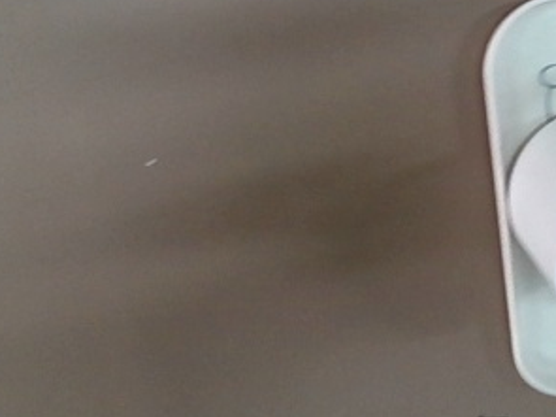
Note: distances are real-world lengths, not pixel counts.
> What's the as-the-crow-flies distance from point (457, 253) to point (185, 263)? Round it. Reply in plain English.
The distance separating point (457, 253) and point (185, 263) is roughly 14 cm.
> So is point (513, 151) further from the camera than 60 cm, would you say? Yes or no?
no
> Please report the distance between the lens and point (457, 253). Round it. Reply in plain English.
From the lens, point (457, 253) is about 38 cm away.
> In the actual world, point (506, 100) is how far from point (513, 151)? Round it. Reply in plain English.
Point (506, 100) and point (513, 151) sit about 3 cm from each other.
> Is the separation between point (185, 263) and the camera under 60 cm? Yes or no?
yes
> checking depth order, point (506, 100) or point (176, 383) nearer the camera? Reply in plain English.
Comparing point (506, 100) and point (176, 383), the smaller distance from the camera belongs to point (506, 100).
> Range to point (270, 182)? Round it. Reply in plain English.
Along the camera's viewing axis, point (270, 182) is 36 cm out.
